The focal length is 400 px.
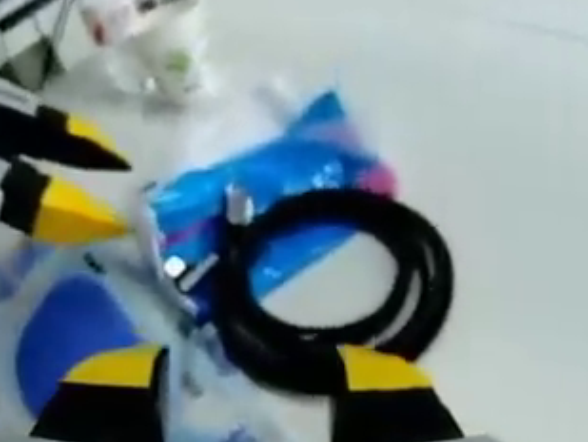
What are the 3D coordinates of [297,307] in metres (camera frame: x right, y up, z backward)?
(0.002, -0.041, -0.187)

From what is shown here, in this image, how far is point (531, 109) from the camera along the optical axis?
0.792 ft

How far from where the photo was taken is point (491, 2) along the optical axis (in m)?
0.369

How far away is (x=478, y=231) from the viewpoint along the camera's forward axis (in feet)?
0.627

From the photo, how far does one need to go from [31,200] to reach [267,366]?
129mm

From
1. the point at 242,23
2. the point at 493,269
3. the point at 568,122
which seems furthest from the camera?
the point at 242,23

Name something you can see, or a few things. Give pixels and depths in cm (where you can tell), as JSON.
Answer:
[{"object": "cable", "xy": [436, 282]}, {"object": "pack", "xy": [280, 176], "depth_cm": 21.8}, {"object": "packet", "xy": [52, 326], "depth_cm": 18.9}]

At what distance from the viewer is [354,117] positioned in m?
0.277

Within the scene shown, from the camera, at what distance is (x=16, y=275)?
0.731 feet

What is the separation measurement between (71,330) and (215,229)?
0.318 feet

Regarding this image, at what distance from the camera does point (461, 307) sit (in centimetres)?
16.7

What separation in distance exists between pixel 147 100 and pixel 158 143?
9.5 centimetres

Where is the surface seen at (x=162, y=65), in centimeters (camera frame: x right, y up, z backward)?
(-10.8, 12.9, -30.7)

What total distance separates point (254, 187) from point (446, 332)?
120 millimetres

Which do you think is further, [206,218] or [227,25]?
[227,25]

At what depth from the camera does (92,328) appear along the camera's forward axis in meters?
0.186

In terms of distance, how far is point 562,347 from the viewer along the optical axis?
140 mm

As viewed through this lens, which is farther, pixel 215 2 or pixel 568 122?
pixel 215 2
